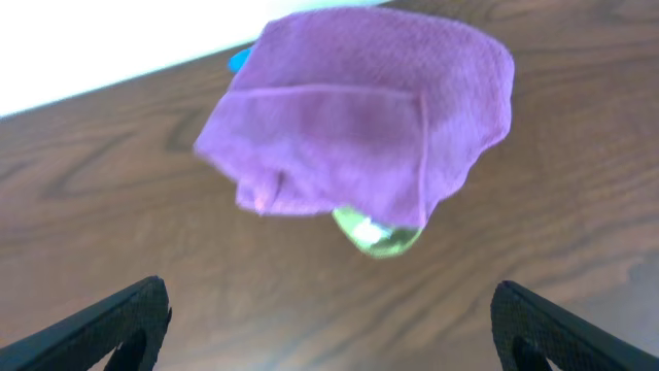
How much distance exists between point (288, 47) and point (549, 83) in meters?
0.27

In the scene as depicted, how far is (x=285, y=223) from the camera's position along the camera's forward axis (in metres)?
0.32

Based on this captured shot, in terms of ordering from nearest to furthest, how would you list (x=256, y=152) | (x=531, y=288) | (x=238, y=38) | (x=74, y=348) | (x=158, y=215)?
(x=74, y=348) < (x=256, y=152) < (x=531, y=288) < (x=158, y=215) < (x=238, y=38)

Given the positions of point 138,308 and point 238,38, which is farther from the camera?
point 238,38

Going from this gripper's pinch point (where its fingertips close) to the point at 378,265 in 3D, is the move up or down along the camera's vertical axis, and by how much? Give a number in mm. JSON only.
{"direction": "down", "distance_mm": 40}

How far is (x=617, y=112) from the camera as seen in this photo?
327 mm

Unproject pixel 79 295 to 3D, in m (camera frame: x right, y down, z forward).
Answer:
(-0.238, 0.107, 0.319)

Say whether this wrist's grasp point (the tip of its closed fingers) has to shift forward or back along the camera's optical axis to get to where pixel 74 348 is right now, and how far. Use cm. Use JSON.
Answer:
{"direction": "back", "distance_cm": 3.2}

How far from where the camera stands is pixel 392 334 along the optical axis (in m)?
0.29

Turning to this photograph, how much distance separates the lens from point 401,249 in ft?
0.97

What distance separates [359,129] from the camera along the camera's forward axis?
262 mm

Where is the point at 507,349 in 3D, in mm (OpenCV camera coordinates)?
(48, 44, 87)

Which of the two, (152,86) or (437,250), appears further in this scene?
(152,86)

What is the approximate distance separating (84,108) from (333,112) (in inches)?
11.68

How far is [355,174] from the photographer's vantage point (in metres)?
0.27

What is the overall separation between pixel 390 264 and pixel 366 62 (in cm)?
17.7

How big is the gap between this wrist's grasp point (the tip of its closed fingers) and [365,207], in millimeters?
175

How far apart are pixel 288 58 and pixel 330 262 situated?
182mm

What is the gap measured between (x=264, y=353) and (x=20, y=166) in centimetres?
33.0

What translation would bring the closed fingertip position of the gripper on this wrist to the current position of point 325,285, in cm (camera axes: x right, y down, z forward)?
(0.0, 5.8, 21.1)

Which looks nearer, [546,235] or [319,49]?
[319,49]

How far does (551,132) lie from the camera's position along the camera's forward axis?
12.88 inches

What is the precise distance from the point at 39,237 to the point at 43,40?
19.3 centimetres

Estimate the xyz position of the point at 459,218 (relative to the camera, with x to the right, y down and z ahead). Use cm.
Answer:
(12.5, 3.3, 31.2)

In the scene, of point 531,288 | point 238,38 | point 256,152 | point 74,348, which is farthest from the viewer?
point 238,38

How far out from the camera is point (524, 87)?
34.1cm

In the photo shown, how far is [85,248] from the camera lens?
33.0 centimetres
